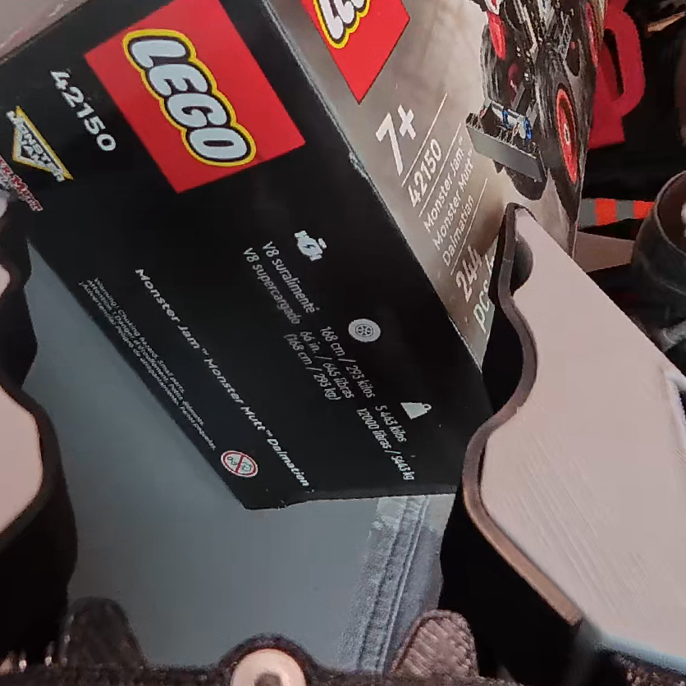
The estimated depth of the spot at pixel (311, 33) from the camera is 10.4 cm.
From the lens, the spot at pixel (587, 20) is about 28.1 cm away.
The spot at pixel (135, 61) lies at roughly 10.6 cm from the camera.
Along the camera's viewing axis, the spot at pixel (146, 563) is 17.2 cm out.
